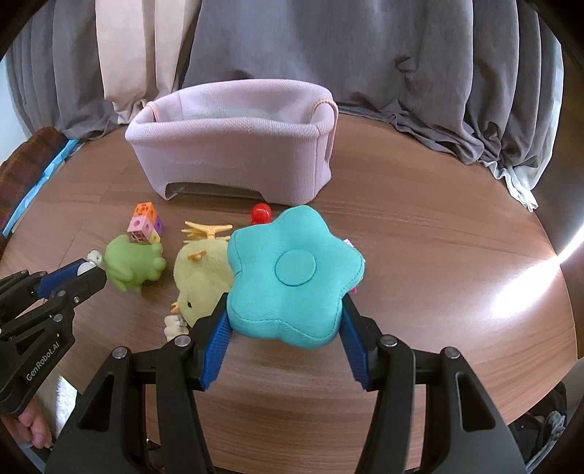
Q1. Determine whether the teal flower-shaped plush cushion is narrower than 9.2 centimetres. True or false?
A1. True

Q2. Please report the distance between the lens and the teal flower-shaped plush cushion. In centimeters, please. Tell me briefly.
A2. It's roughly 11.0 centimetres from the lens.

